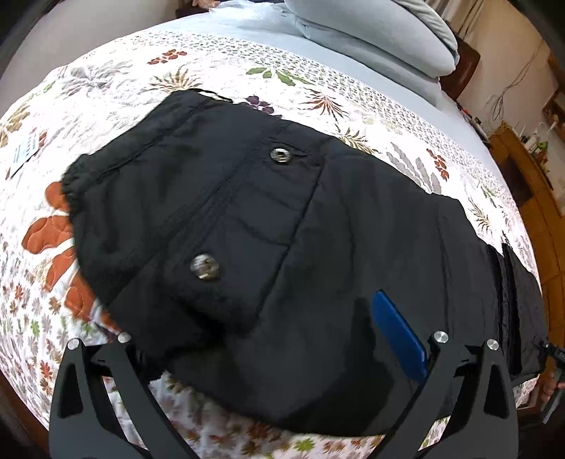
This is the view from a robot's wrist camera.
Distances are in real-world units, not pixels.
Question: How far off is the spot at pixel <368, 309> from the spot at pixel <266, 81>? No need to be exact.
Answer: About 14 inches

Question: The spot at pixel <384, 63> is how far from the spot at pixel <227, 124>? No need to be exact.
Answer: About 32 inches

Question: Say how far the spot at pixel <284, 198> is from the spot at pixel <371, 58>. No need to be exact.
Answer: About 33 inches

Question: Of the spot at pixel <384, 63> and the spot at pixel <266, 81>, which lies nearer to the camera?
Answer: The spot at pixel <266, 81>

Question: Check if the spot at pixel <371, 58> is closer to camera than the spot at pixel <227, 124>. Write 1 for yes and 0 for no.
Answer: 0

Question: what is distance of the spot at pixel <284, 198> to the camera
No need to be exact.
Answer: About 5 inches

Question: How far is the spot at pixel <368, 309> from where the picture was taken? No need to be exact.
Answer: About 5 inches

